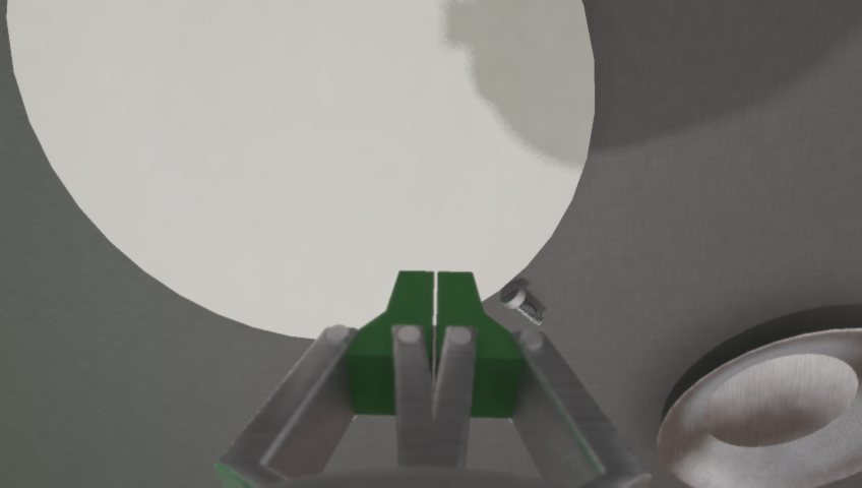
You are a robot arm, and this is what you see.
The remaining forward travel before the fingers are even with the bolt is 106 millimeters.
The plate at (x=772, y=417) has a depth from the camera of 341 millimeters.
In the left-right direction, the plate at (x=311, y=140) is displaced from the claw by 61 millimeters left.
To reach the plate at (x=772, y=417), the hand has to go right.
